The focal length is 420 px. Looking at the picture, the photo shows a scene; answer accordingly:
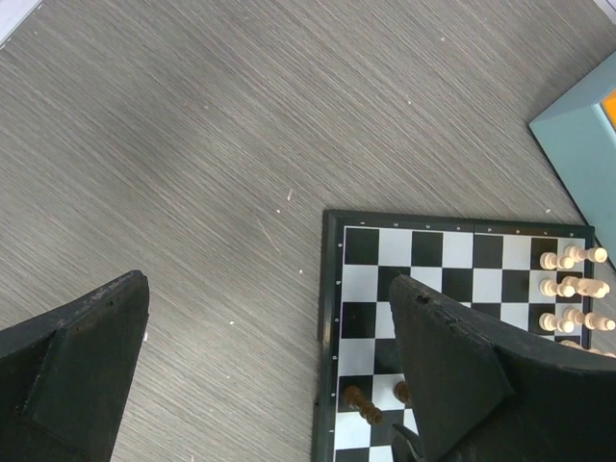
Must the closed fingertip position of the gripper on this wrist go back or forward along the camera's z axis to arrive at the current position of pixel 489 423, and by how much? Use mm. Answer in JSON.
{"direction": "back", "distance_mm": 64}

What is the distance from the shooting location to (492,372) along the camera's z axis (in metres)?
0.083

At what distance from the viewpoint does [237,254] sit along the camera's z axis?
0.345m

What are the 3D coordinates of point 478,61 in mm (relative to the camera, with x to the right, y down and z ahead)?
(164, -164, 415)

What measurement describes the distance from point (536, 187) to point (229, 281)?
32.0cm

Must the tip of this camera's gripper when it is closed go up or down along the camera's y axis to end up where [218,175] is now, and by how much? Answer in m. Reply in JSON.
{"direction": "up", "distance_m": 0.065}

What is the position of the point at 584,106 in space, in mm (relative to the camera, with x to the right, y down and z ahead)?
(235, -106, 372)

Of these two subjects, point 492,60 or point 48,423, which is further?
point 492,60

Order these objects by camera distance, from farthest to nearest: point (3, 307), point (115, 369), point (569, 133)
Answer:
point (569, 133) > point (3, 307) > point (115, 369)

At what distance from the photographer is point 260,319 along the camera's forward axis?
1.150 ft

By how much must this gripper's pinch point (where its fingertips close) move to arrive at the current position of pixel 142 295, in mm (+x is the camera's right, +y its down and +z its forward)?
(-43, 3, -8)

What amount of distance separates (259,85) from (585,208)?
344 mm

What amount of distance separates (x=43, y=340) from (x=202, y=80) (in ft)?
0.976

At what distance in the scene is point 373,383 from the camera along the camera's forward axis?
1.191 feet

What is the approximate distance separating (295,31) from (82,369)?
13.39 inches

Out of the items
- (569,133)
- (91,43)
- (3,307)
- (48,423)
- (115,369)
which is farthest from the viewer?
(569,133)

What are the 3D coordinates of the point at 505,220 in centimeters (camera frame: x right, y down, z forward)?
(18.5, -0.9, 40.6)

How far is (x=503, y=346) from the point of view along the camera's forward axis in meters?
0.084

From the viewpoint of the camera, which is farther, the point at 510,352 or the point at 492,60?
the point at 492,60

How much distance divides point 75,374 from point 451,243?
35.0 cm

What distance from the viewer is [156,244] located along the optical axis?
32.5 cm

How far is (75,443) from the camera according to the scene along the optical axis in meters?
0.091

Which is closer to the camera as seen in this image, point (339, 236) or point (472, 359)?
point (472, 359)

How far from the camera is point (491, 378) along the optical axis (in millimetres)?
83

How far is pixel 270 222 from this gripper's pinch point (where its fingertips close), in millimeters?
208

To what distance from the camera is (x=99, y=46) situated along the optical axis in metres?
0.314

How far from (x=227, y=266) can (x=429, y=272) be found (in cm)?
17.9
